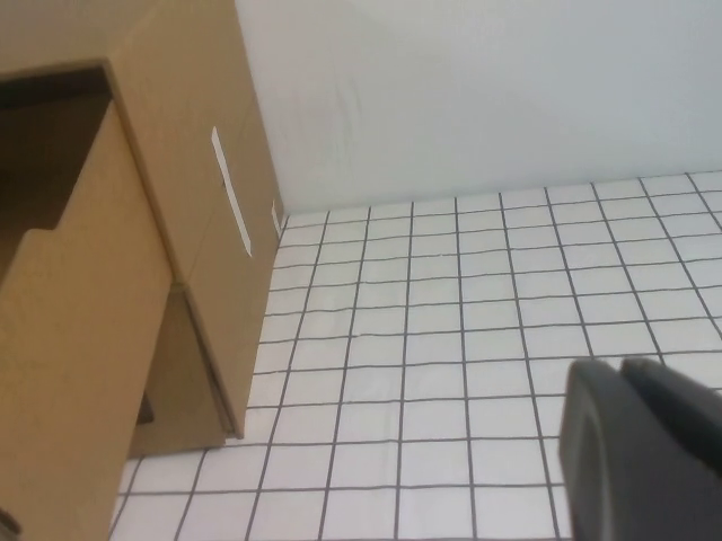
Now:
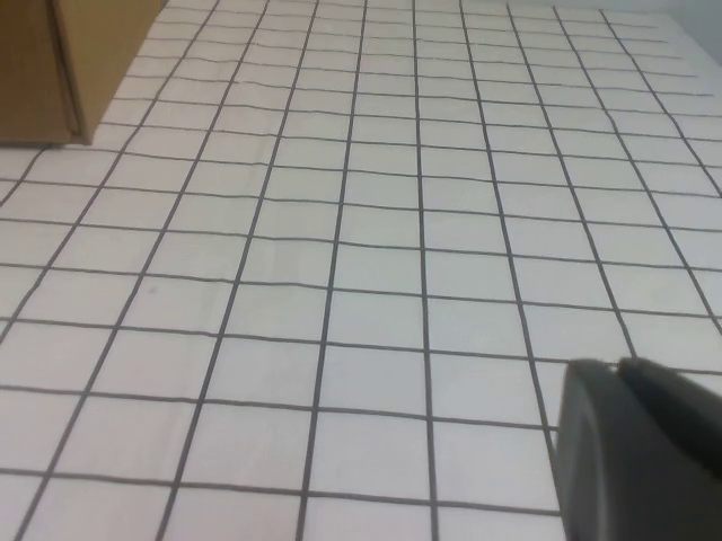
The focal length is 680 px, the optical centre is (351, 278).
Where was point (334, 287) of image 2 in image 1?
out of view
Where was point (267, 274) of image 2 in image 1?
out of view
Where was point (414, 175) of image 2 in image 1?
[536, 436]
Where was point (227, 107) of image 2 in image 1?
[350, 369]
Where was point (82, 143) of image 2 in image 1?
[236, 437]
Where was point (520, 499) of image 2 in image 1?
out of view
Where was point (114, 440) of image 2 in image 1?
out of view
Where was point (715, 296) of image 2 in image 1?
out of view
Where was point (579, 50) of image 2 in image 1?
[674, 237]
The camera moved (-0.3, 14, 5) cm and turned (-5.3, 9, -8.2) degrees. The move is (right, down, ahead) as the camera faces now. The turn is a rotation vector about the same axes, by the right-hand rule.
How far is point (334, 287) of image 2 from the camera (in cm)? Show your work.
Match in image 1: out of view, so can't triangulate
Estimated depth ≈ 34.3 cm
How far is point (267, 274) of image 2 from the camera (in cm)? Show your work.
Match in image 1: out of view, so can't triangulate
Estimated depth ≈ 35.0 cm
